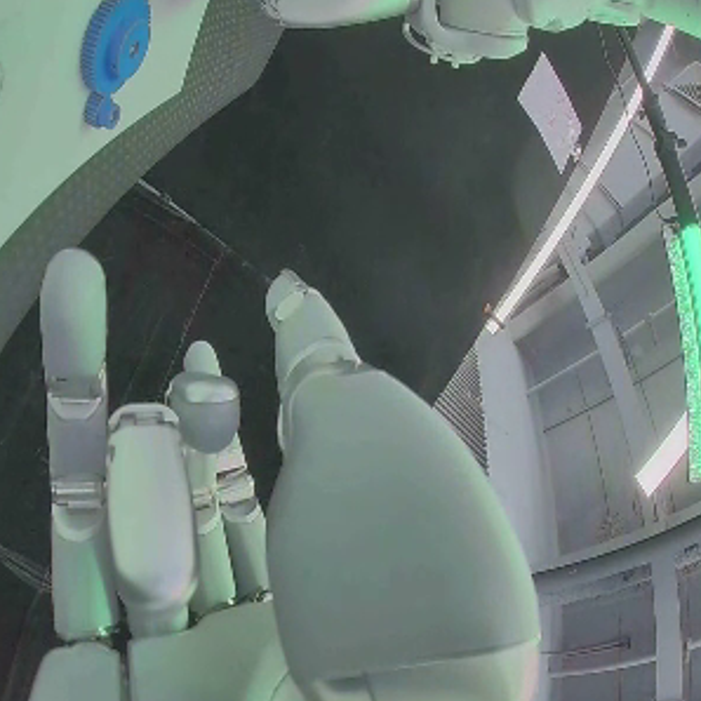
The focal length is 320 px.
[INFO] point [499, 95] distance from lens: 912 millimeters
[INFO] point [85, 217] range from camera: 220 millimeters
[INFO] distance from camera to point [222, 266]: 836 millimeters
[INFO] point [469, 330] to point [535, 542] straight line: 1484 millimeters
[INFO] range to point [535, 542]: 1836 millimeters
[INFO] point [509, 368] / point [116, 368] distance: 2801 millimeters
